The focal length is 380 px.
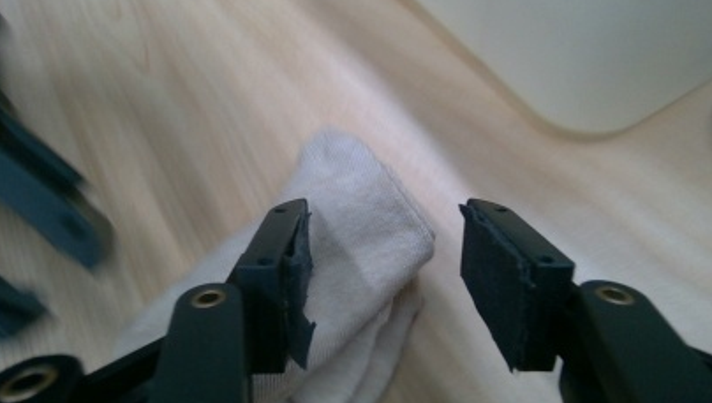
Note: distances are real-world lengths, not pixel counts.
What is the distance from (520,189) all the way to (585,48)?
0.161 feet

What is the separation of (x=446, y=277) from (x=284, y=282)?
71 mm

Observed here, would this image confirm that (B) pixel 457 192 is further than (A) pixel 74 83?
No

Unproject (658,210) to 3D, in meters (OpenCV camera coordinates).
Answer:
(0.103, 0.003, 0.130)

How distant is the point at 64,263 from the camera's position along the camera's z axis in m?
0.144

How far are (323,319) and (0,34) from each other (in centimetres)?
25.7

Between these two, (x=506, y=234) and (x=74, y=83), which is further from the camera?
(x=74, y=83)

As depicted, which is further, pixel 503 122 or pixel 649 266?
pixel 503 122

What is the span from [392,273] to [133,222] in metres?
0.109

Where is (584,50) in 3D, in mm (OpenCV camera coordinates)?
(67, -45, 112)

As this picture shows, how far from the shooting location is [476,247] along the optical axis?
0.089 meters

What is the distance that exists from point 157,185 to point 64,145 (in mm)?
56

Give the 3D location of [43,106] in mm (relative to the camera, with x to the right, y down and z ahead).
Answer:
(-152, -46, 184)

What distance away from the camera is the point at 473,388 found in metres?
0.112

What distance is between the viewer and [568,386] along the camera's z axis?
66mm

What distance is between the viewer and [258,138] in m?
0.161

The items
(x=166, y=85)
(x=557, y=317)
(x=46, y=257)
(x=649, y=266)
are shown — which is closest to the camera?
(x=557, y=317)

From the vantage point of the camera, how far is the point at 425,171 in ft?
0.477

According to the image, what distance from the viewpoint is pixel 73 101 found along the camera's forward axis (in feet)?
0.602

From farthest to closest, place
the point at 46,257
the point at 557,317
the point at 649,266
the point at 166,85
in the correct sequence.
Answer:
the point at 166,85 → the point at 46,257 → the point at 649,266 → the point at 557,317

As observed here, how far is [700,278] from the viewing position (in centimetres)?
11.9

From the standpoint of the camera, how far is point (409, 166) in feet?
0.483

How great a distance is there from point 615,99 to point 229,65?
0.159m
